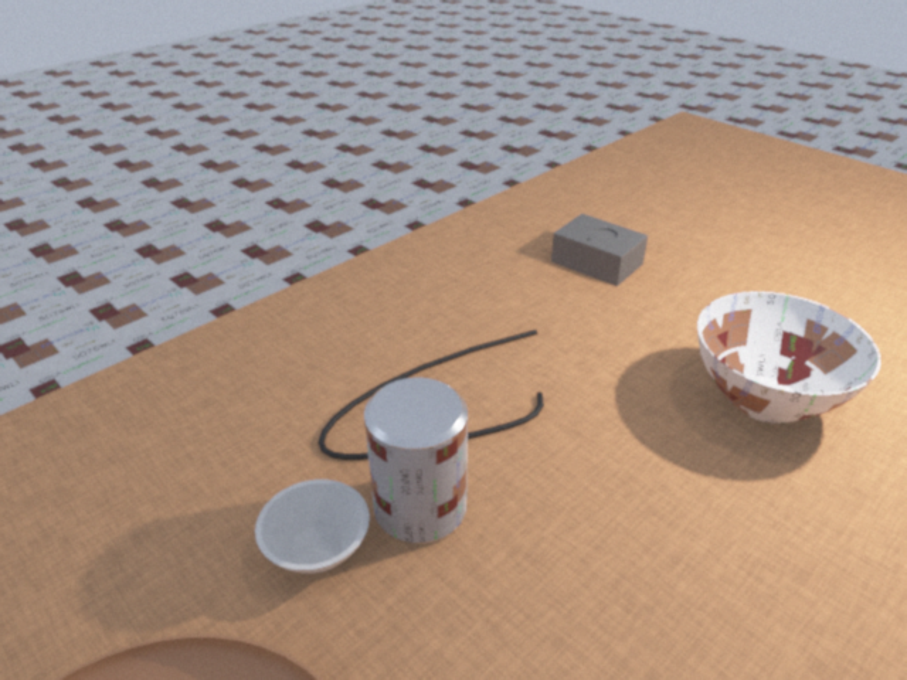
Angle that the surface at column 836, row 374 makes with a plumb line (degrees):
34°
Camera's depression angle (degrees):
37°
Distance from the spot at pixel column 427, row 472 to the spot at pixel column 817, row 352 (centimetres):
41 cm
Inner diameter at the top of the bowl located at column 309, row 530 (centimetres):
7 cm
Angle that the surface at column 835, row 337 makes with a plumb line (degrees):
23°
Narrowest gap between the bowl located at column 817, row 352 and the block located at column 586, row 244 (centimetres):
15 cm
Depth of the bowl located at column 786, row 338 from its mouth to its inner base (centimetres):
7 cm
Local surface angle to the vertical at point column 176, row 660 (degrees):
56°
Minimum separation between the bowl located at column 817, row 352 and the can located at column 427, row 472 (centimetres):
23 cm
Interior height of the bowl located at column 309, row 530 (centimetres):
3 cm
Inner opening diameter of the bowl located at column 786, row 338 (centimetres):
15 cm
